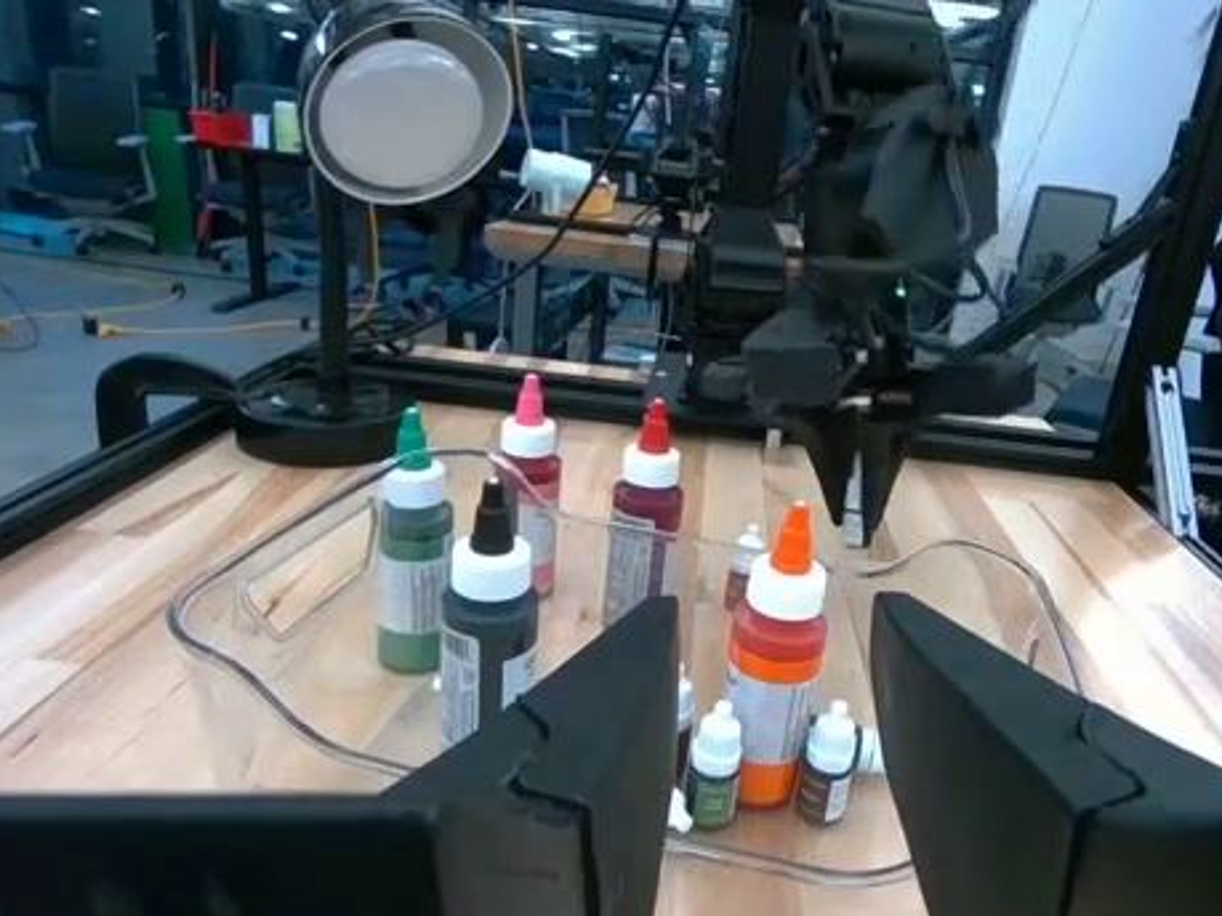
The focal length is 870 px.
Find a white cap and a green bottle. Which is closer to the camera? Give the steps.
White cap: at (717, 746), depth: about 31.6 cm
Green bottle: at (416, 515), depth: about 36.6 cm
Comparison: 31.6 < 36.6
Closer: white cap
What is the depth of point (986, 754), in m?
0.072
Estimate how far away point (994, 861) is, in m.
0.072
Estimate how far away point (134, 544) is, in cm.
47.2
